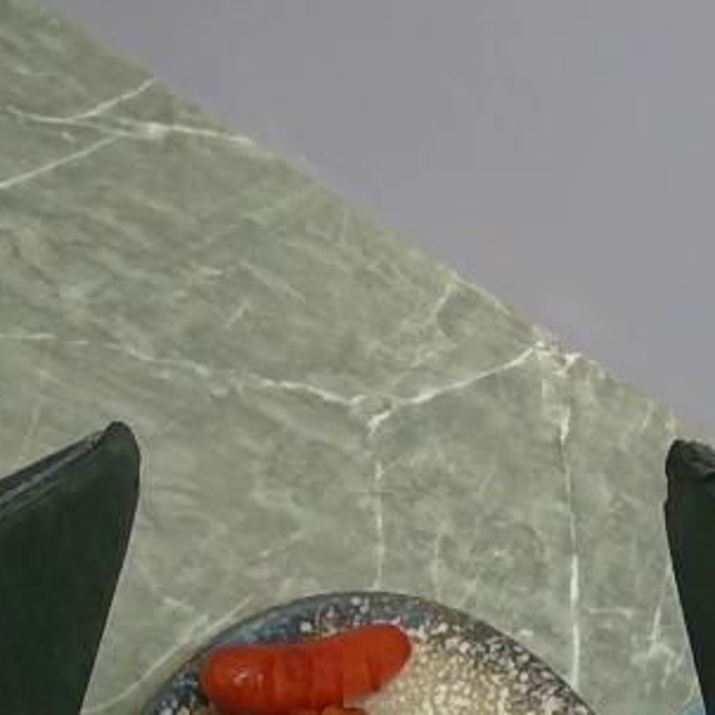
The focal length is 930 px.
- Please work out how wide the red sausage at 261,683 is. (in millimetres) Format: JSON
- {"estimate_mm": 24}
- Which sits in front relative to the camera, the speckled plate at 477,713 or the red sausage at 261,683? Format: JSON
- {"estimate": "red sausage"}
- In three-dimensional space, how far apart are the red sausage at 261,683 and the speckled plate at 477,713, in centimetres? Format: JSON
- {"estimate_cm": 12.3}
